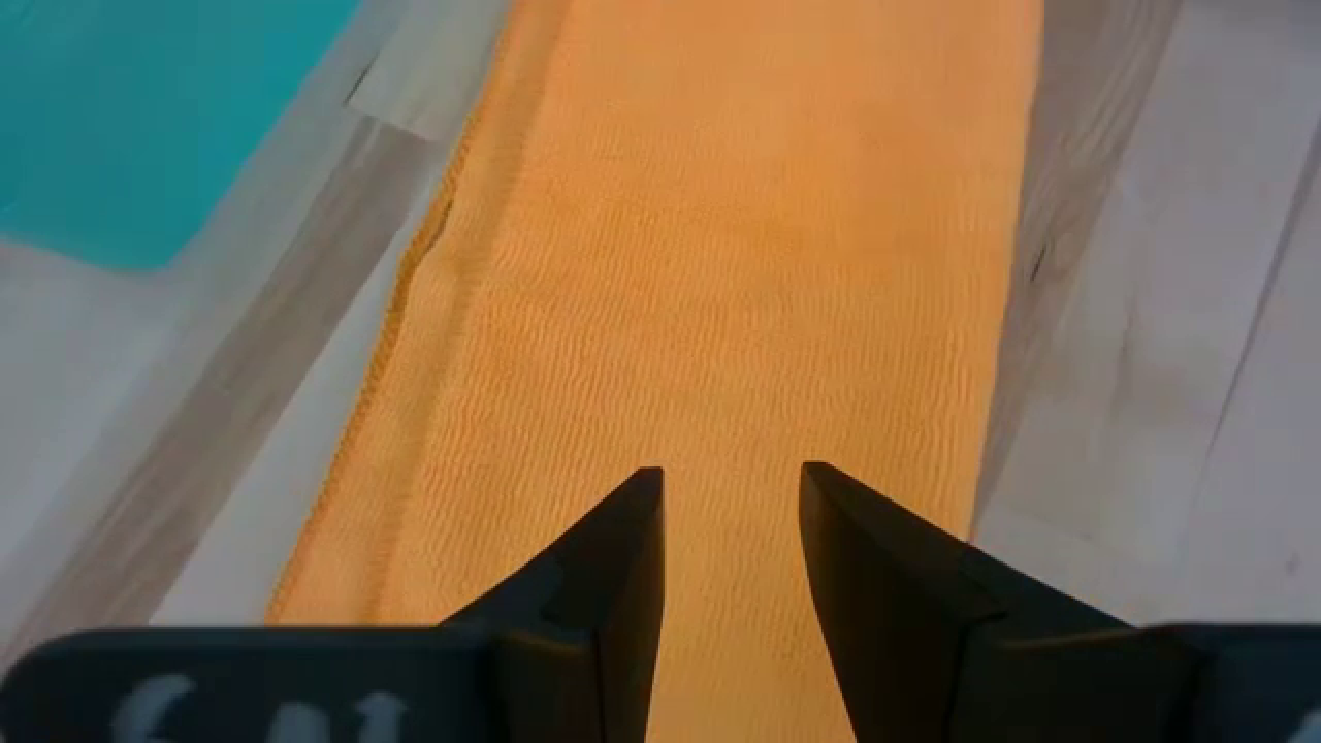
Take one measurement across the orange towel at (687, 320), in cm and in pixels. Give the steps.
Real size: about 16.2 cm
Edges: (417, 237), (984, 413)
Size in the image = sqrt((984 - 417)^2 + (413 - 237)^2) = 594 px
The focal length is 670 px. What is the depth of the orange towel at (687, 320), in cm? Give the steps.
Distance from the camera = focal length * real size / size in the image = 670 * 16.2 / 594 = 18.3 cm
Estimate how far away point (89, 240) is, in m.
0.173
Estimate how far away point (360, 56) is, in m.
0.210
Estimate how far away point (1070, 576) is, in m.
0.162
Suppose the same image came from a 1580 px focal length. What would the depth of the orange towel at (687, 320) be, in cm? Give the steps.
Distance from the camera = focal length * real size / size in the image = 1580 * 16.2 / 594 = 43.1 cm
